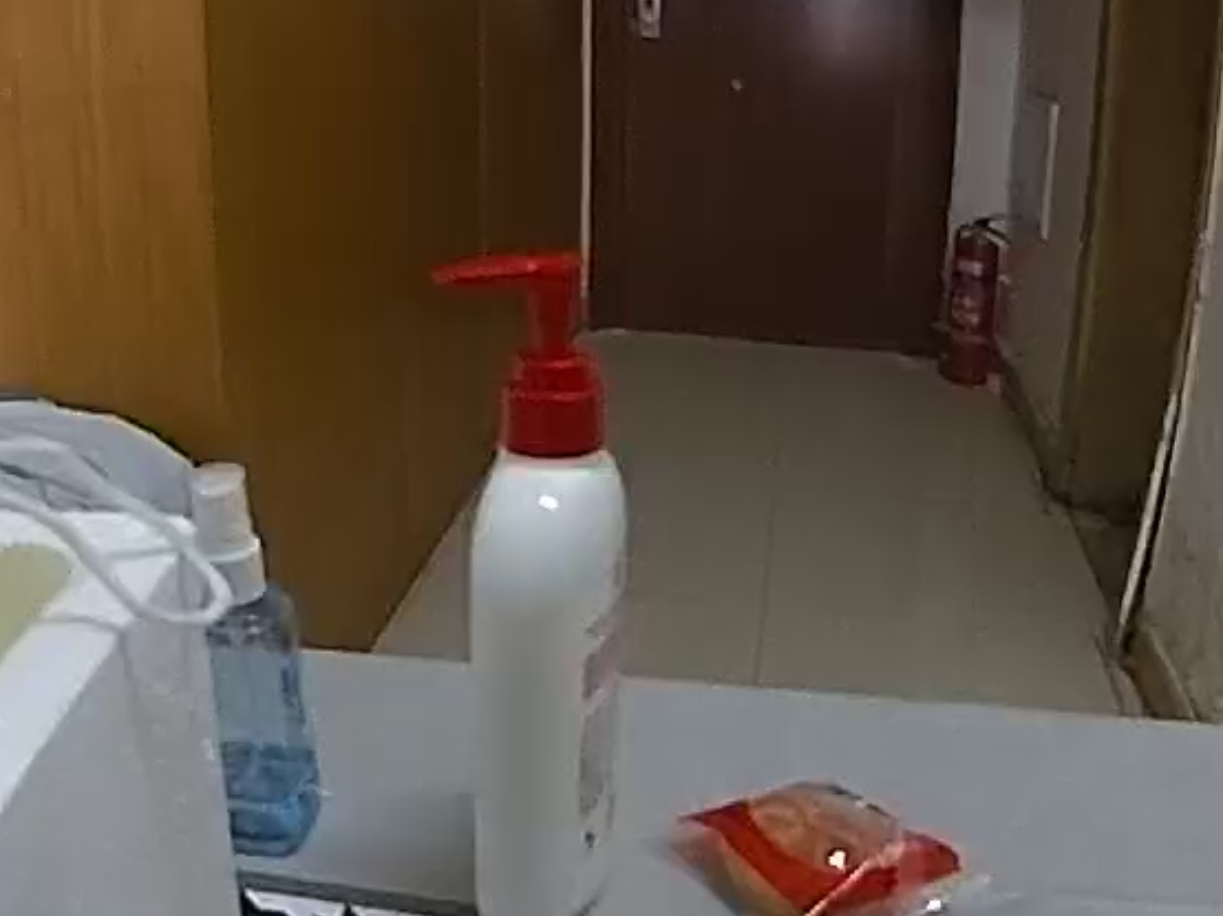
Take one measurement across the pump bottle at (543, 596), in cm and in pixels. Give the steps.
Actual size ~ 4.2 cm
Opposite edges: (469, 601), (623, 592)
Size in the image = sqrt((623 - 469)**2 + (601 - 592)**2) = 154 px
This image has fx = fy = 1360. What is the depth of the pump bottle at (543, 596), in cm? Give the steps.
Distance = focal length * actual size / size in the image = 1360 * 4.2 / 154 = 37.1 cm
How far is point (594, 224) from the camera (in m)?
3.765
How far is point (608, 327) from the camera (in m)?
3.894
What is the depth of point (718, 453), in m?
2.991
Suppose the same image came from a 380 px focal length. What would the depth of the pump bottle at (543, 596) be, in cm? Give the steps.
Distance = focal length * actual size / size in the image = 380 * 4.2 / 154 = 10.4 cm
